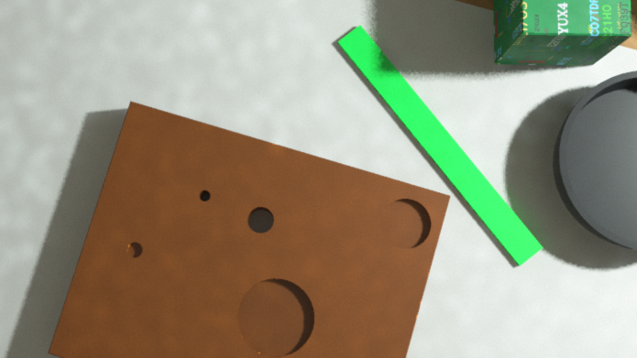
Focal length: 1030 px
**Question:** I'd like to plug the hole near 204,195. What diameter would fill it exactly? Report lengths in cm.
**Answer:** 0.6 centimetres

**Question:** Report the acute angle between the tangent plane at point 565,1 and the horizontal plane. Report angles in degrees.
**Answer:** 0 degrees

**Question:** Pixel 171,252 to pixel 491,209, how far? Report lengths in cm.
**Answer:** 16.2 centimetres

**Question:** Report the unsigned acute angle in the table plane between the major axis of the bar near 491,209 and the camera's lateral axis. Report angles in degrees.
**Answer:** 52 degrees

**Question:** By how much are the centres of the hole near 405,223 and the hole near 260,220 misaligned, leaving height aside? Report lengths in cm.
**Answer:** 7.1 centimetres

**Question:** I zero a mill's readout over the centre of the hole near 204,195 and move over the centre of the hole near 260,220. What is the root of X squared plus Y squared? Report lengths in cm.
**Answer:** 3.0 centimetres

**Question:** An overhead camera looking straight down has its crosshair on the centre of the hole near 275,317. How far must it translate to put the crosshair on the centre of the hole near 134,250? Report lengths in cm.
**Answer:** 7.6 centimetres

